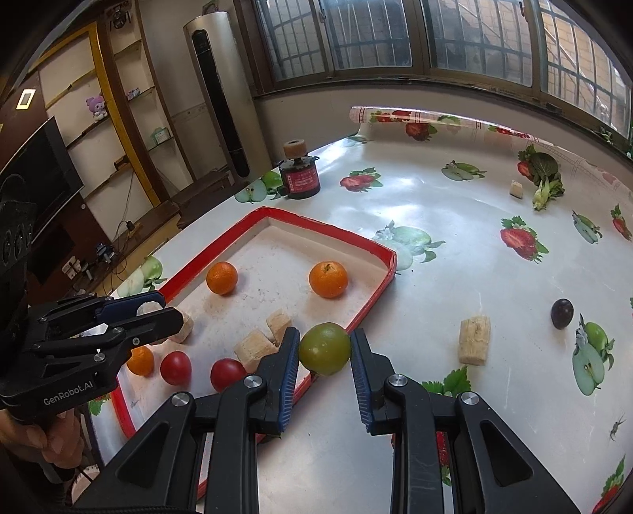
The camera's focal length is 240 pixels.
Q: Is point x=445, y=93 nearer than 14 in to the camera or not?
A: no
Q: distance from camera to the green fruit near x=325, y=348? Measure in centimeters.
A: 11.0 cm.
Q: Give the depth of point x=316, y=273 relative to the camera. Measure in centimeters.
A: Somewhere near 21.9 cm.
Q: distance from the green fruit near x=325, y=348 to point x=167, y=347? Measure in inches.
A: roughly 8.3 in
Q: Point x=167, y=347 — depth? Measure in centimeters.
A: 22.0 cm or so.
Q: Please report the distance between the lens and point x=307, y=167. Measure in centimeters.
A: I'd estimate 34.3 cm.
